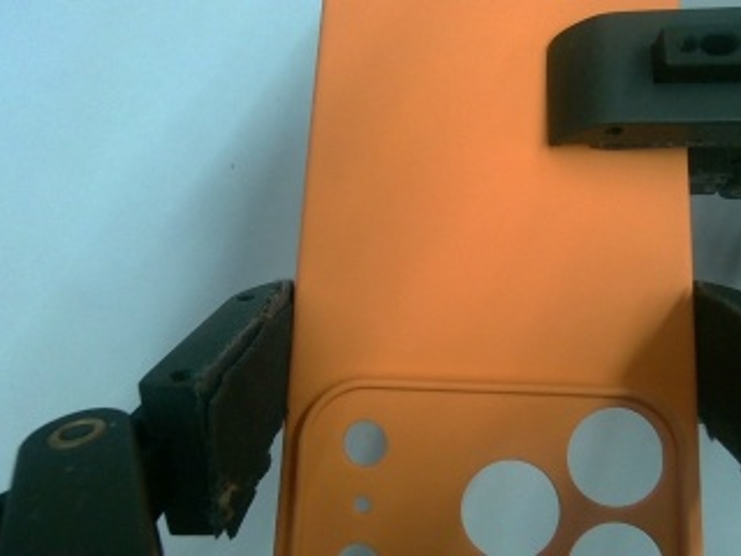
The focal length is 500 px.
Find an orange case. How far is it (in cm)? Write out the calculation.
Pixel: (494, 313)
Opposite edges: (297, 278), (691, 278)
Size in pixels = 691 - 297 = 394 px
True size: about 7.1 cm
Distance from the camera = focal length * true size / size in pixels = 500 * 7.1 / 394 = 9.0 cm
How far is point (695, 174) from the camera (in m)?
0.116
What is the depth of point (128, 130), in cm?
17.6
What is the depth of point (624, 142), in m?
0.086
